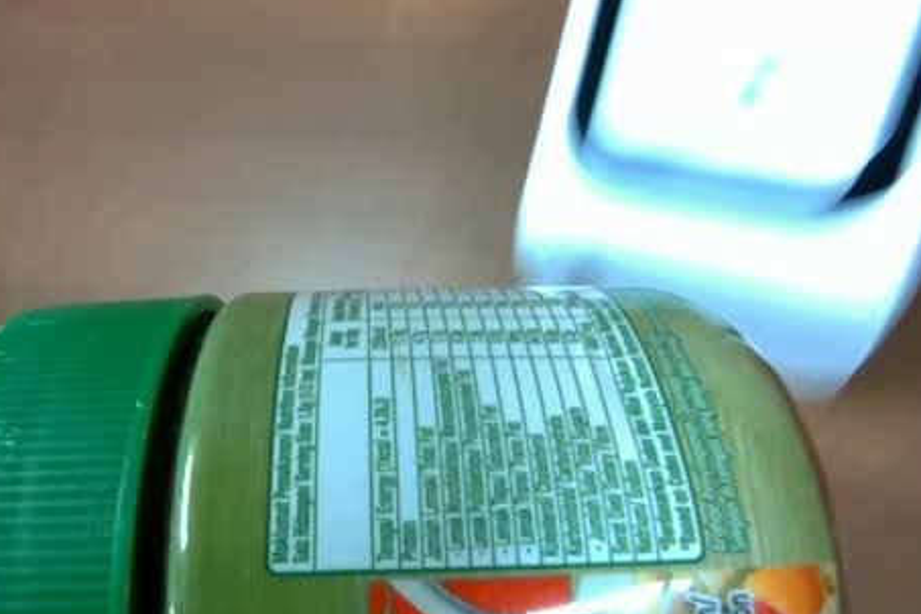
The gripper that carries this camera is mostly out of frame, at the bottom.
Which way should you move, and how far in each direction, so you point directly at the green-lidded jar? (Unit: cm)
0.2 right; 3.1 up
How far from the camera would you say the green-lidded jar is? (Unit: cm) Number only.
6.4
